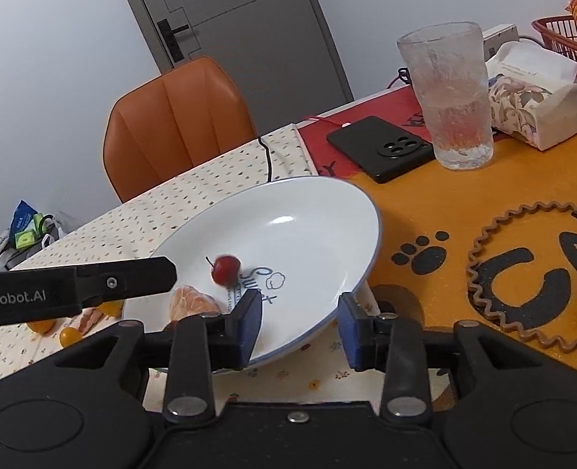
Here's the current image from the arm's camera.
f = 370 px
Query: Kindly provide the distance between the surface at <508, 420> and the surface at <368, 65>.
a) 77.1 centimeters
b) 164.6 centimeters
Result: b
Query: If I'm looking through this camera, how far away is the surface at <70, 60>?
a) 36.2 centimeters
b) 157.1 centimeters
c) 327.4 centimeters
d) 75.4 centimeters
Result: b
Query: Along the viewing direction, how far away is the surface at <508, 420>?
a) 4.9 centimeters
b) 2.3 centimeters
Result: a
